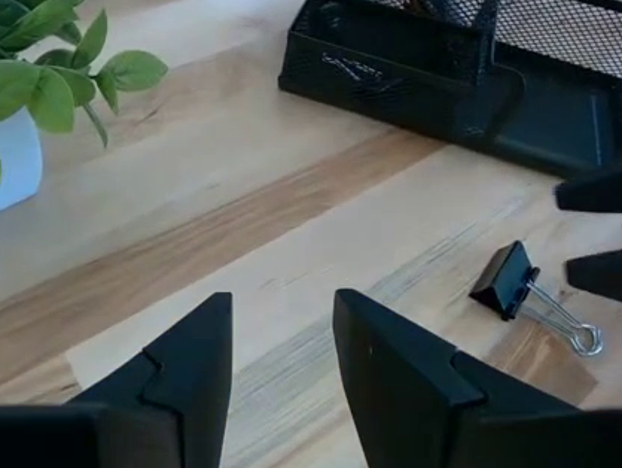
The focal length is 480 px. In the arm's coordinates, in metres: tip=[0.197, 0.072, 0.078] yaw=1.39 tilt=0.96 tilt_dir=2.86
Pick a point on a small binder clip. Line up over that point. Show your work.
Small binder clip: at (502, 289)
Going straight down, the gripper lands at: (237, 415)
Error right in the picture ≈ 0.119 m
Error up in the picture ≈ 0.054 m
Picture right, in the arm's axes = (cos(yaw), sin(yaw)) = (cos(1.39), sin(1.39)) = (0.180, 0.984)
Picture up, in the arm's axes = (-sin(yaw), cos(yaw)) = (-0.984, 0.180)
Move = error right × picture right + error up × picture up = 0.119 × (0.180, 0.984) + 0.054 × (-0.984, 0.180) = (-0.032, 0.127) m
New position = tip + move = (0.197, 0.072) + (-0.032, 0.127) = (0.165, 0.199) m
Distance to move = √((-0.032)² + 0.127²) = 0.131 m
Lined up already (within 0.02 m)? 0.131 ≥ 0.02, so no
